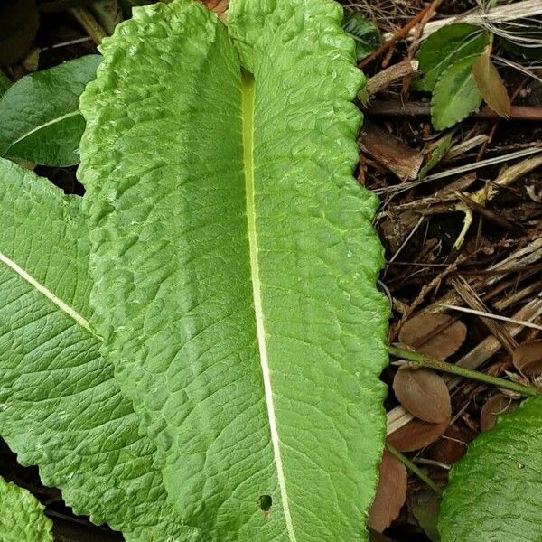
Give your best guess for how wide the dark green leaf at pixel (454,95) is. Measure in cm. Digits only. -> 2.3
Along whichever side is longest, how long is the dark green leaf at pixel (454,95)? Measure in cm. Digits only. -> 3.8
How far apart are the dark green leaf at pixel (454,95) and the plant stem at pixel (462,371) in real space, point to point? Measure in cm. Digits only. -> 13.3
how wide would u say the plant stem at pixel (462,371) is
Measure in cm. Digits only. -> 0.4
